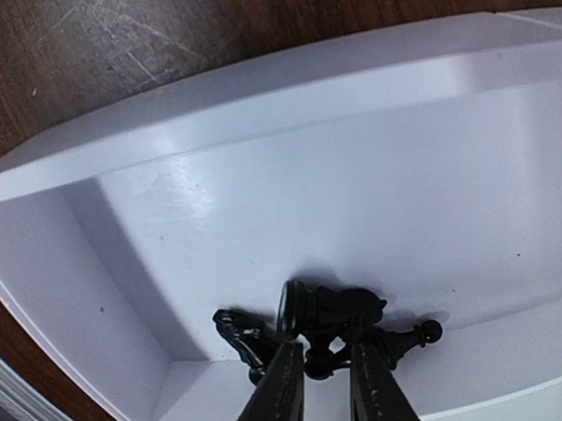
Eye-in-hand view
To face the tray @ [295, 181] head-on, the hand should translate 0.8 centimetres to the left and 4.7 centimetres up.
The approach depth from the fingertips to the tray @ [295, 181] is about 2.0 centimetres.
